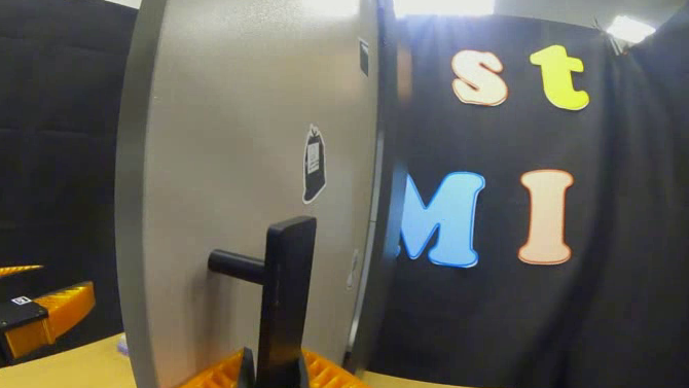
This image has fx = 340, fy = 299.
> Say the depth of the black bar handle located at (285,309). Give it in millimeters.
112
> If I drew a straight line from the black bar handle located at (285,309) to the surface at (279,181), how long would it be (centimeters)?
7.2
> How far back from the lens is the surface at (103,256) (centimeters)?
74.3
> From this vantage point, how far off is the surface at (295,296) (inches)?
4.7
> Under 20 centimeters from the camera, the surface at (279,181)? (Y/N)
Y
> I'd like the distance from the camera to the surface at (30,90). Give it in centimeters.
49.3
